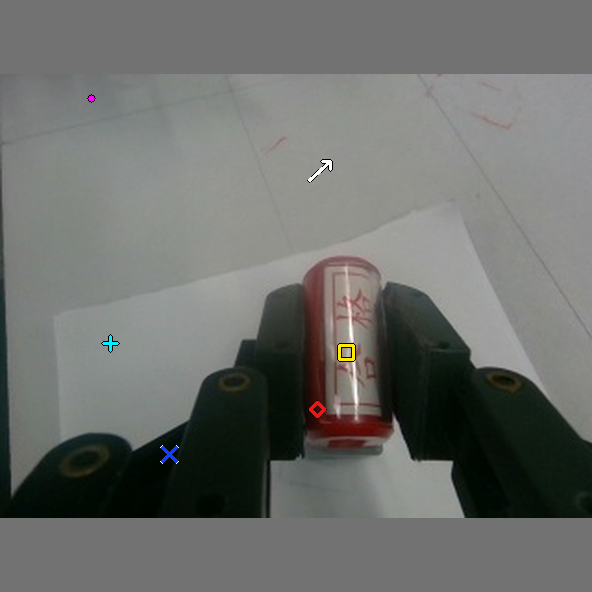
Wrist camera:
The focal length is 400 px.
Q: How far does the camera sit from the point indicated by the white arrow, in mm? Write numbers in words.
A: One hundred seventy-seven millimetres.
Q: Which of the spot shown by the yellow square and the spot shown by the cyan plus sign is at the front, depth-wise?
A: The spot shown by the yellow square.
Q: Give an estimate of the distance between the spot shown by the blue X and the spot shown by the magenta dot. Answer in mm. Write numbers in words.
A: One hundred ninety millimetres.
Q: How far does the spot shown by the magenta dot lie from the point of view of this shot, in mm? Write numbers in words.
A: One hundred ninety-three millimetres.
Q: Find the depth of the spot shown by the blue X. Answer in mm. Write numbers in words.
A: Sixty-six millimetres.
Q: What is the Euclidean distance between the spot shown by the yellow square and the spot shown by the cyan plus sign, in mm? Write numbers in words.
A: Ninety-five millimetres.
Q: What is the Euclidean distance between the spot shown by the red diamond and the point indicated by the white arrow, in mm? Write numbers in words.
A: One hundred twenty-six millimetres.
